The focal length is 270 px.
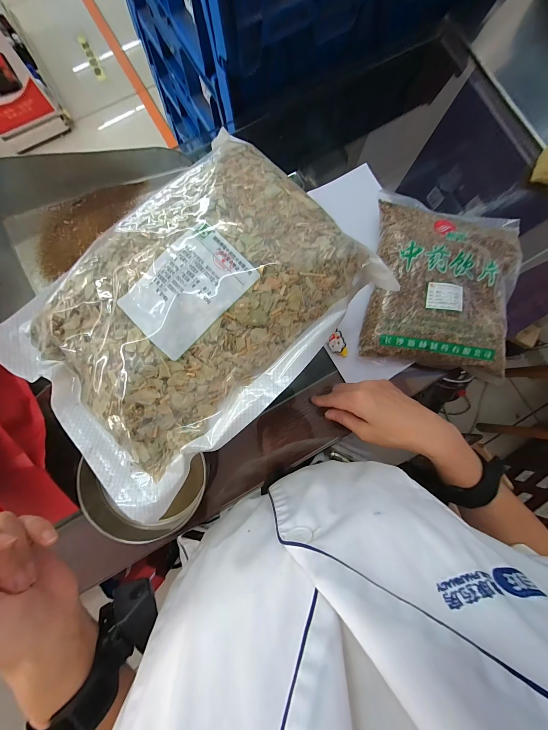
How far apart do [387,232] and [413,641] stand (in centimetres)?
39.9

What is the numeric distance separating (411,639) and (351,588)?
0.031 meters

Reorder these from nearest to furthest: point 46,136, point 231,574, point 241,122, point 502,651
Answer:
point 502,651, point 231,574, point 241,122, point 46,136

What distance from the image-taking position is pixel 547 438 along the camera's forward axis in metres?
1.228

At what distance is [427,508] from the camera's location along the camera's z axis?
0.689 ft

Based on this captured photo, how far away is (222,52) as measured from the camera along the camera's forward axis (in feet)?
1.152

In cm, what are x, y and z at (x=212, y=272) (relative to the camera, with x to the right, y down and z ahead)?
(-4.9, -7.3, 21.7)

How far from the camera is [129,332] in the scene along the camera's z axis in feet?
0.718

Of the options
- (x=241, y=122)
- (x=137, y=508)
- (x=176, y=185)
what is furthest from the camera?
(x=241, y=122)

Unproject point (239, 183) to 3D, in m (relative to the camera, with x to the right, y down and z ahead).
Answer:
(-0.029, -0.155, 0.234)

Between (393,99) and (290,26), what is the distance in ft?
1.079

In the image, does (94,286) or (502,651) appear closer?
(502,651)

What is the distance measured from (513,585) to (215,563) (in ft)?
0.626

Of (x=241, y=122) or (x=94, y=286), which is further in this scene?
(x=241, y=122)

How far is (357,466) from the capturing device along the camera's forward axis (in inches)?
11.51

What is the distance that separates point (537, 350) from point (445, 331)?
1.460 metres

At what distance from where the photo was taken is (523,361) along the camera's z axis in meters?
1.374

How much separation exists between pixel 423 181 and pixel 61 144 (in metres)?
1.920

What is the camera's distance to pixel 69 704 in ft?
0.621

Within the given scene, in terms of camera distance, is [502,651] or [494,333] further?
[494,333]

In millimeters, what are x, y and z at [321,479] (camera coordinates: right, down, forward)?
(47, 113, 271)

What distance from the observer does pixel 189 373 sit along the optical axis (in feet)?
0.743

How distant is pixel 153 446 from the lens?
23.9cm
